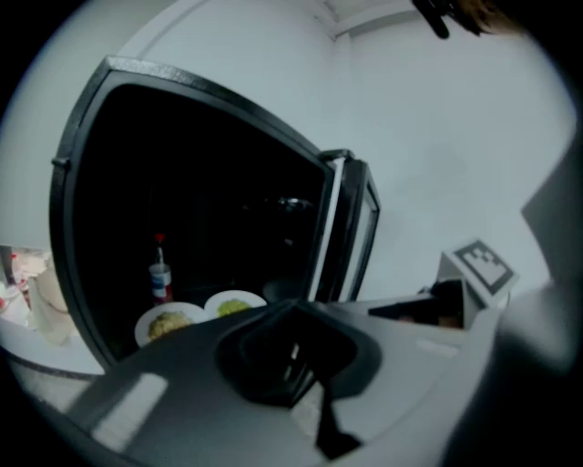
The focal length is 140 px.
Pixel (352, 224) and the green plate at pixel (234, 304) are 31.7 centimeters apart.
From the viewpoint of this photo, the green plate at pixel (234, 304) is 29.9 centimeters away.
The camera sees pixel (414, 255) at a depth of 42.7 centimeters.
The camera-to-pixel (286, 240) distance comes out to 29.6 centimeters.
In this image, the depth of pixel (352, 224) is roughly 22.5 centimeters.
